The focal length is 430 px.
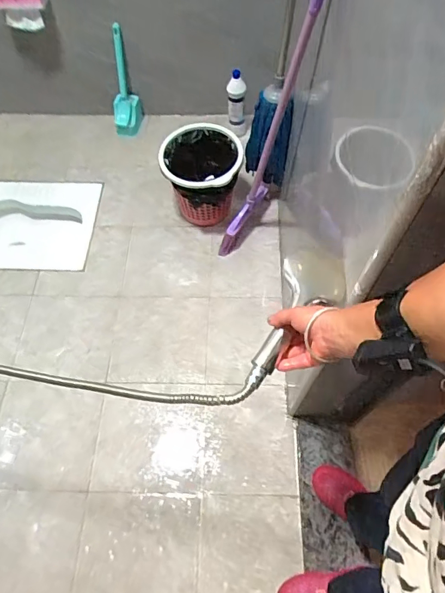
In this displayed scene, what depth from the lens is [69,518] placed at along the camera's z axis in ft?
3.71

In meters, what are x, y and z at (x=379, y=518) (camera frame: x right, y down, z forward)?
(0.406, 0.571, 1.113)

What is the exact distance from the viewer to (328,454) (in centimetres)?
120.2

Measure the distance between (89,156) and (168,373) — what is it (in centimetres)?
98.3

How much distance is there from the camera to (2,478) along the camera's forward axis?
1.16 metres

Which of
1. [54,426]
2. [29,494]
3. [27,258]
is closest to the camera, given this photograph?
[29,494]

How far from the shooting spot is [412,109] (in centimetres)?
137.8

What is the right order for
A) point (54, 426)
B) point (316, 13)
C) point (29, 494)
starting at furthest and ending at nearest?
point (54, 426)
point (29, 494)
point (316, 13)

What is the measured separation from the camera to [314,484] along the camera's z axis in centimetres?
116.4

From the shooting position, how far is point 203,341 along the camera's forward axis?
136.6 centimetres

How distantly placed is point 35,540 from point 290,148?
1353 mm

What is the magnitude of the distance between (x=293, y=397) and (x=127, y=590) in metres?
0.63

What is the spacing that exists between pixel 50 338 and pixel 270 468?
760 millimetres

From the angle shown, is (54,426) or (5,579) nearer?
(5,579)

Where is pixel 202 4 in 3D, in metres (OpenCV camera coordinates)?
(-0.062, -0.903, 1.325)

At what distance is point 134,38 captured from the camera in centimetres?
150.5

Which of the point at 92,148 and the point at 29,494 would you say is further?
the point at 92,148

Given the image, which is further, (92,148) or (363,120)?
(92,148)

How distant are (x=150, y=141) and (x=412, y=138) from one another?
39.97 inches

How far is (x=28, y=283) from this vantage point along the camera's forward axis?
1500 mm

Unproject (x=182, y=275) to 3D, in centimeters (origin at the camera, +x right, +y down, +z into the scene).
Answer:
(-13.7, -7.2, 146.7)

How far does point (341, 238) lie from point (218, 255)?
1.396ft

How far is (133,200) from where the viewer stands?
1.60 m
